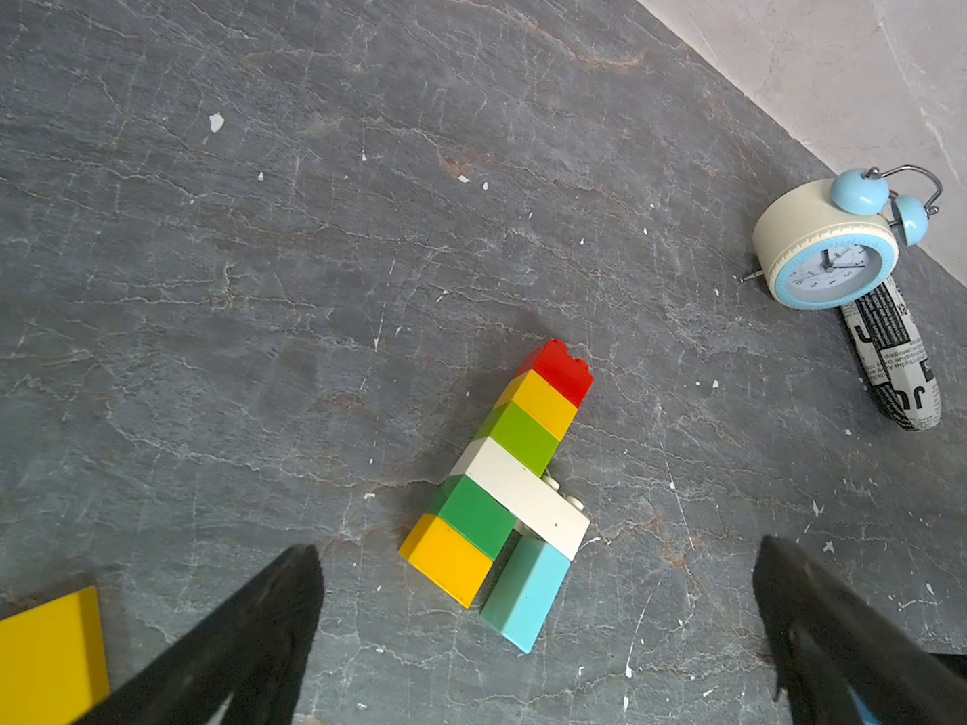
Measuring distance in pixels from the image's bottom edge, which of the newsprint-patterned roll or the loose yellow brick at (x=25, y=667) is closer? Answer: the loose yellow brick
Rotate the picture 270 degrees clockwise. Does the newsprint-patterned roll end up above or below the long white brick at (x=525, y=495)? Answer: above
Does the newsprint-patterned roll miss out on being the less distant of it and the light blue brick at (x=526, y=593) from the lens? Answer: yes
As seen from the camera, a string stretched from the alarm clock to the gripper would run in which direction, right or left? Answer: left
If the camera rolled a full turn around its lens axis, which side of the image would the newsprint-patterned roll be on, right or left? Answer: right
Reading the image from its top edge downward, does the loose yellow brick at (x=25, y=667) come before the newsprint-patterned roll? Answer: no
